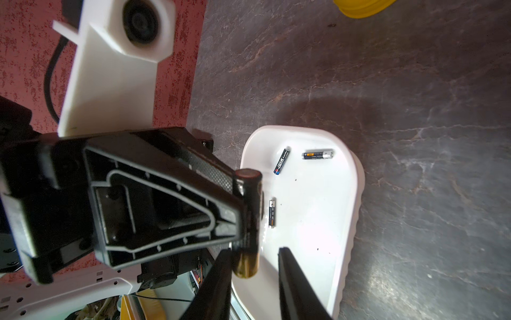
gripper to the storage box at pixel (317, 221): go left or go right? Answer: Right.
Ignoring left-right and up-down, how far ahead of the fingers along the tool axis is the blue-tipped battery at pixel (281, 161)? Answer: ~19.3 cm.
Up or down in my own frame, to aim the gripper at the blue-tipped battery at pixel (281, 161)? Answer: Down.
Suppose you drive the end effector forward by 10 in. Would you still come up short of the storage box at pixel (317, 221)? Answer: No.
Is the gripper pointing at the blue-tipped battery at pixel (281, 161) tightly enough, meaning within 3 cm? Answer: No.
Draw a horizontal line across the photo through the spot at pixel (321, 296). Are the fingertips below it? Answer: No.
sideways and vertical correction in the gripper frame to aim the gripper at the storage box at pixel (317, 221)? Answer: Right by 8.9 cm, down by 9.6 cm.
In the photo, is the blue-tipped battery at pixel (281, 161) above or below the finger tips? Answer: Above.
